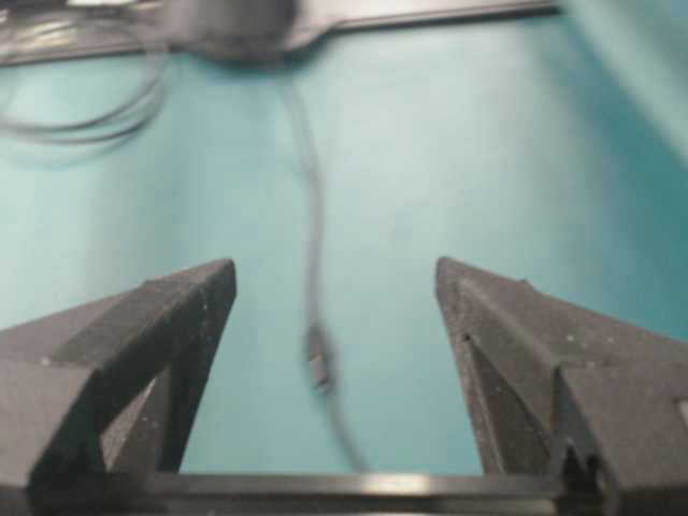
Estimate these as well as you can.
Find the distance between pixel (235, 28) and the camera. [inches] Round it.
It's about 20 inches away.
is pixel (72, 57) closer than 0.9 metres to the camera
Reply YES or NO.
YES
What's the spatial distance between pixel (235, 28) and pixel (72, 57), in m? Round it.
The distance is about 0.12 metres.
